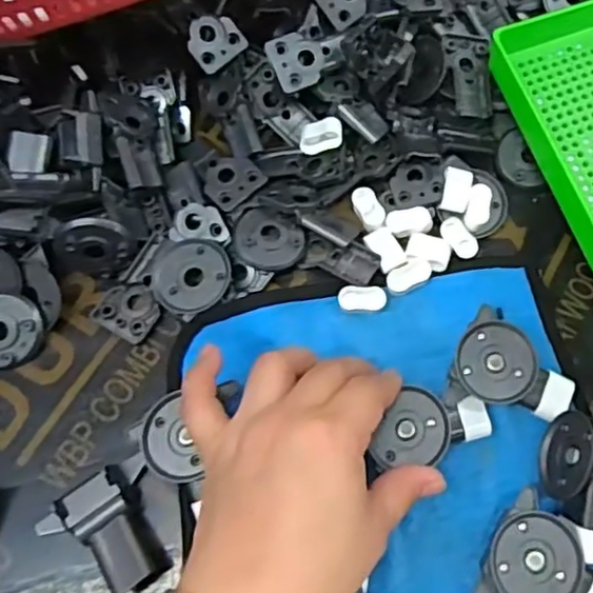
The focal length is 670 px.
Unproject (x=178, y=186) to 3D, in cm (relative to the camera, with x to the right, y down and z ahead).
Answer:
(-6.8, -6.7, 41.4)

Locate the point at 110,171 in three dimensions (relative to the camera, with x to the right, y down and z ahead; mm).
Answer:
(-104, -74, 402)

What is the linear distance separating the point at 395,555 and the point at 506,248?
0.585ft

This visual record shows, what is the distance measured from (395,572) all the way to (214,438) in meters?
0.116

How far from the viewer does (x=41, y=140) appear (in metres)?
0.391

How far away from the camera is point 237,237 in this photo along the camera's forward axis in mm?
393

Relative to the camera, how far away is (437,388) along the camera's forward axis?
0.355 meters

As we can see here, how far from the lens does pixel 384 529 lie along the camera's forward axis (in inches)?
11.40

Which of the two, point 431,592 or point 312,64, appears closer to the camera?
point 431,592

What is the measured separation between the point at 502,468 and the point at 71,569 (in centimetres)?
22.0

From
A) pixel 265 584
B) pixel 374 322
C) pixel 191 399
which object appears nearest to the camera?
pixel 265 584

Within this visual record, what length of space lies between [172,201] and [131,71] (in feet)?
0.309

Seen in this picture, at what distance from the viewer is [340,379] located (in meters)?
0.312

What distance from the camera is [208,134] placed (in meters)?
0.435

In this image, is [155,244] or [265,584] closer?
[265,584]

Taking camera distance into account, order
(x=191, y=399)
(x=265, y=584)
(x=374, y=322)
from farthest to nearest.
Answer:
(x=374, y=322), (x=191, y=399), (x=265, y=584)

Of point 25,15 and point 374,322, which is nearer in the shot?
point 25,15

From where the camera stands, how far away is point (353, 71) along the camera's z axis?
1.318 feet

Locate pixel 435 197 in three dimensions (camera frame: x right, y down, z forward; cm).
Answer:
(8.3, -5.9, 38.5)

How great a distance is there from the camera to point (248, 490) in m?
0.282

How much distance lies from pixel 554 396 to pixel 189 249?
21.7cm

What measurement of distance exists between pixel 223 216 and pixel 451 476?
0.192m

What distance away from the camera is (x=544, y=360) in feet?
1.185
